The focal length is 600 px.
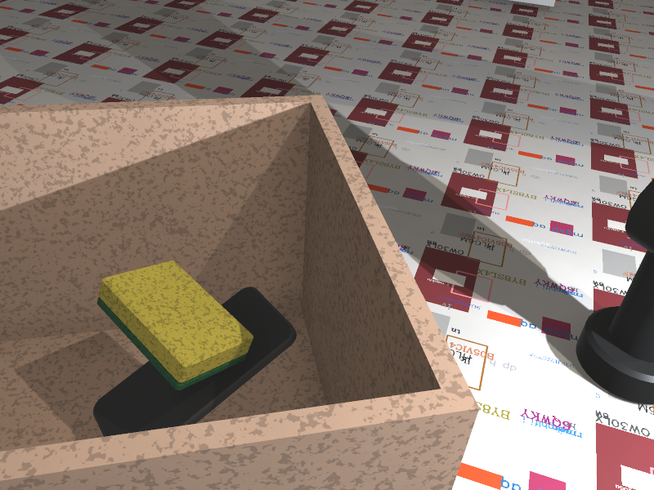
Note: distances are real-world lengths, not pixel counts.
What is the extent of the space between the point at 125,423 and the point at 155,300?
93 millimetres

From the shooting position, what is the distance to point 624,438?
491 millimetres

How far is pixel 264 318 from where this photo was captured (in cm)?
45.3

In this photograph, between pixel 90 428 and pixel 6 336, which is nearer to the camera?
pixel 90 428

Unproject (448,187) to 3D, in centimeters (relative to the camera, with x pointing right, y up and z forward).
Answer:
(16.0, 7.6, 79.0)

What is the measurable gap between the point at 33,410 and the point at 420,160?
0.576 metres

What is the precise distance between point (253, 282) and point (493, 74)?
773mm

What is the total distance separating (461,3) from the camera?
1.497 metres

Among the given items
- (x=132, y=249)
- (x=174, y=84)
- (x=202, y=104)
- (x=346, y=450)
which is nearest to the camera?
(x=346, y=450)

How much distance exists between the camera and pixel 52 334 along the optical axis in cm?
53.8

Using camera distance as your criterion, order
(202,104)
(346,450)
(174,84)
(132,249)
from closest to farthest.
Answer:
(346,450)
(202,104)
(132,249)
(174,84)

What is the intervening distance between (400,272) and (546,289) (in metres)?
0.391

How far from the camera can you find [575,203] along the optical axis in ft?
2.546

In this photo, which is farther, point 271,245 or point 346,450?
point 271,245

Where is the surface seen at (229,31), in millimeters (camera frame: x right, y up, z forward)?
(-201, 440, 1231)

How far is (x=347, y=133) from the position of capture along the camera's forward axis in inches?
35.31

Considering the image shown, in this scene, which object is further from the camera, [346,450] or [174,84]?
[174,84]

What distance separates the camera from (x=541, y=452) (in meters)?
0.476

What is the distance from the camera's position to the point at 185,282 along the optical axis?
444 mm

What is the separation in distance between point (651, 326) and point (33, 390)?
511mm

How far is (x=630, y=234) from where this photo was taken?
484 mm

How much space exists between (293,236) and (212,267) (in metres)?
0.076

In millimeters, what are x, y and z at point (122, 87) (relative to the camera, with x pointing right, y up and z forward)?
(-336, 258, 980)
